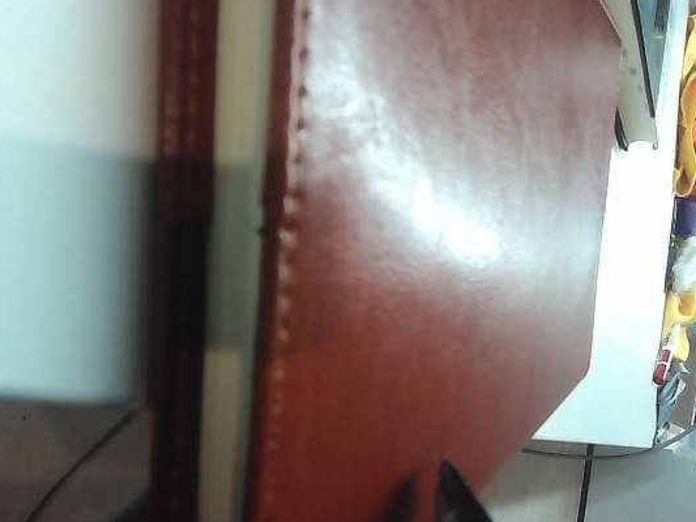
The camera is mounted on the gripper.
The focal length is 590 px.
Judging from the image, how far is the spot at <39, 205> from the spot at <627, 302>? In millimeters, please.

538

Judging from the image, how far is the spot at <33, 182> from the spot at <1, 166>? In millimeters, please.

4

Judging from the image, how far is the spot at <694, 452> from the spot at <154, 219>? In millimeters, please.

1992

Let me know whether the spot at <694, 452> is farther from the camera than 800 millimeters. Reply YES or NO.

YES

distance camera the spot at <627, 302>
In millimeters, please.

522

